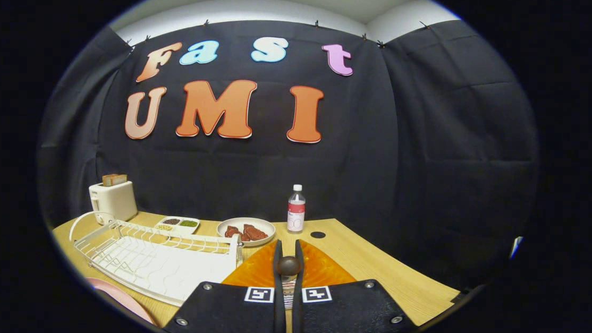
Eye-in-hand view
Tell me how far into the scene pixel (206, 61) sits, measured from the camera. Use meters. 0.610 m
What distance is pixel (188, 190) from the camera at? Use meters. 0.638 m
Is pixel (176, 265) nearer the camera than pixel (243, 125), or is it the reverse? Pixel (176, 265)
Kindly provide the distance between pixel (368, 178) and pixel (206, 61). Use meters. 1.026 m
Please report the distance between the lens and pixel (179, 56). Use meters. 0.563 m
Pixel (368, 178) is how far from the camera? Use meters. 0.800 m
